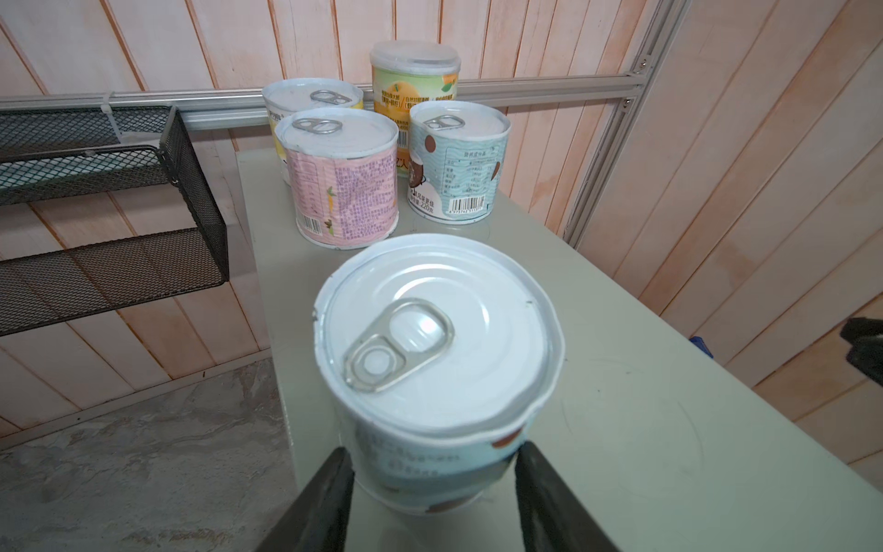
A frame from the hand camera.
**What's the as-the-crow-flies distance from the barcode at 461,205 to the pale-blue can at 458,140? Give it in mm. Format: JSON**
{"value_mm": 46}

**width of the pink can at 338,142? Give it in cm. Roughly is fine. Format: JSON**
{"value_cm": 6}

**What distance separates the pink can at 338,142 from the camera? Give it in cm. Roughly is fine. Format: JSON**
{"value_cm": 19}

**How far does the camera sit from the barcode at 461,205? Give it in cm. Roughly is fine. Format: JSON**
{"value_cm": 24}

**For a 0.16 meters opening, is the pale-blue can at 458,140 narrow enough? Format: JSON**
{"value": true}

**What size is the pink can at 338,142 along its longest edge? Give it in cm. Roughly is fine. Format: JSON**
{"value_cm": 9}

